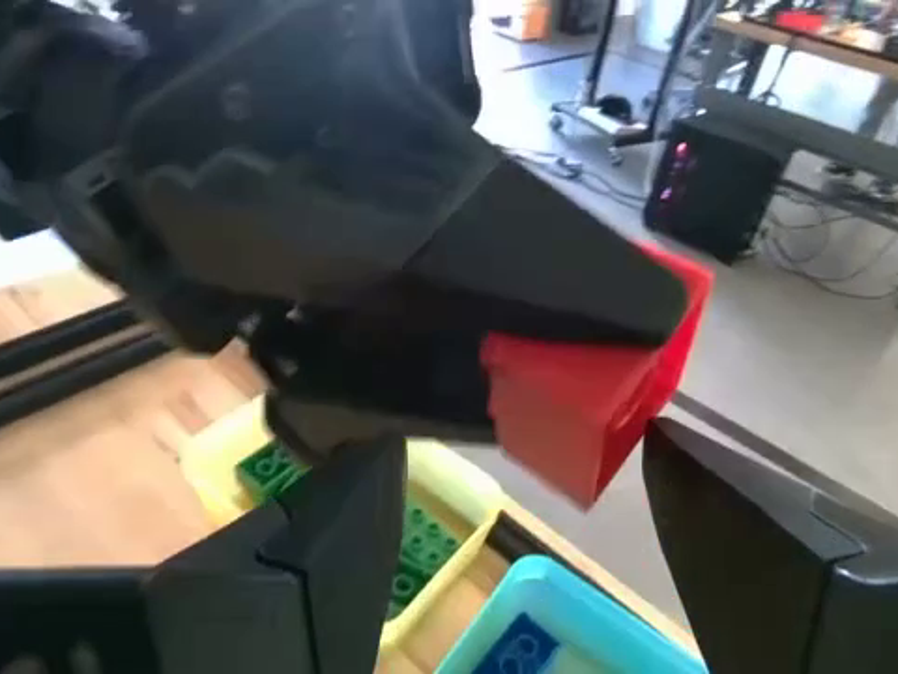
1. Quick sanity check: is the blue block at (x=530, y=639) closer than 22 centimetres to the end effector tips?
No.
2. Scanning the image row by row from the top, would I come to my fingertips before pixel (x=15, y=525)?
Yes.
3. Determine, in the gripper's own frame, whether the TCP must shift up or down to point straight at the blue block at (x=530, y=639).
Down.
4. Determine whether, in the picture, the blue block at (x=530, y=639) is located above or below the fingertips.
Below.
